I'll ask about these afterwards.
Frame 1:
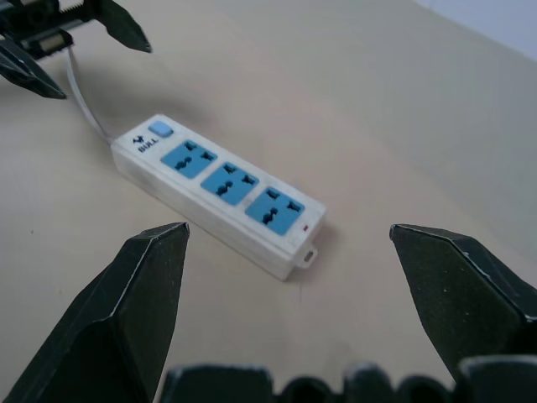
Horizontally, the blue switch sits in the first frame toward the left.
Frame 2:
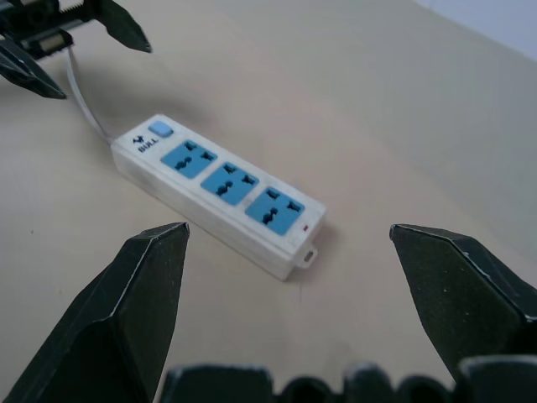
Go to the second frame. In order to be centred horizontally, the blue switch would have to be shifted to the right.
